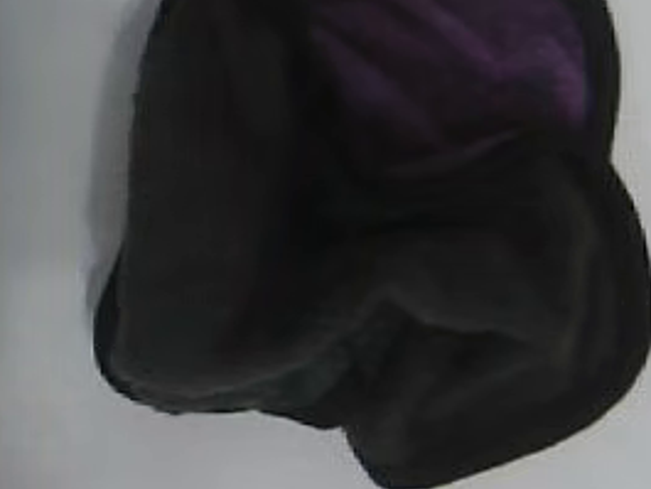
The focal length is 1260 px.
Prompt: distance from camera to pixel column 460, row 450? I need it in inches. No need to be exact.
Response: Approximately 11 in.

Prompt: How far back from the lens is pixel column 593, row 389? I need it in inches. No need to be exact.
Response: Looks like 10 in.

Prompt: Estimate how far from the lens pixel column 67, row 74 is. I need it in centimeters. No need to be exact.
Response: Somewhere near 29 cm.

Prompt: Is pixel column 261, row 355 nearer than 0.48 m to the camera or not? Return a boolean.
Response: True

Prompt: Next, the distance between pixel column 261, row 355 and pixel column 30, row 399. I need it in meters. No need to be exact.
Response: Around 0.07 m, point to point.

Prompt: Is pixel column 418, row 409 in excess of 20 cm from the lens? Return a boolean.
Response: True

